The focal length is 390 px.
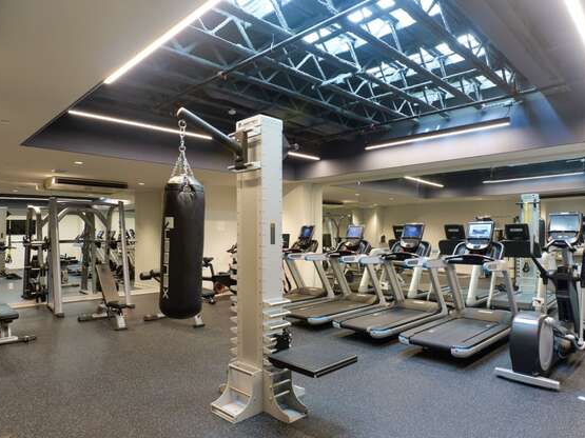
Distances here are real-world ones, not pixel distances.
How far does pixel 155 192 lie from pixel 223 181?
2.47 m

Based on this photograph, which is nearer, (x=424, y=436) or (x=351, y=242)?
(x=424, y=436)

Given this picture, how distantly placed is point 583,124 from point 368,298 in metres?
3.88

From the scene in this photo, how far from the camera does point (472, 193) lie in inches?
390

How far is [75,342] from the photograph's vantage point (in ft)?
15.9

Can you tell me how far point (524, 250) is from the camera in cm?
436

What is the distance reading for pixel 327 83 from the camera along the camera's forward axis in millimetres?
4991

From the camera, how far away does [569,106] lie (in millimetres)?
5234

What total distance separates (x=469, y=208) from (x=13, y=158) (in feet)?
33.4

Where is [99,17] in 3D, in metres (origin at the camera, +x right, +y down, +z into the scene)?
(-1.20, -1.25, 2.35)

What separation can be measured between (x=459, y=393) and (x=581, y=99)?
4.13 meters

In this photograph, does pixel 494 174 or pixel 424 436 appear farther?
pixel 494 174

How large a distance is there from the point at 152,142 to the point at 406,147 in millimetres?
4531

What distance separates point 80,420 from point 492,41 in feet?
15.3

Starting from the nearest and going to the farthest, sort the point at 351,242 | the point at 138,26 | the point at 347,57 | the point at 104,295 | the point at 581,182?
the point at 138,26, the point at 347,57, the point at 104,295, the point at 351,242, the point at 581,182

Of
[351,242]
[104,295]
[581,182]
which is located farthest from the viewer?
[581,182]

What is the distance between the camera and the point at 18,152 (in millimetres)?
5851

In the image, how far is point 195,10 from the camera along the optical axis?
7.74 feet

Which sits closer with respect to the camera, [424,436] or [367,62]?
[424,436]

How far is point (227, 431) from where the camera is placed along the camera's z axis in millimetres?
2710

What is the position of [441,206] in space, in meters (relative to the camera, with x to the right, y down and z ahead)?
(4.17, -0.34, 11.05)

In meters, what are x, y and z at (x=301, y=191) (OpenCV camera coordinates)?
(0.21, -0.66, 9.14)

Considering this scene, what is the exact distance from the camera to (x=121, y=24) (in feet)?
8.07
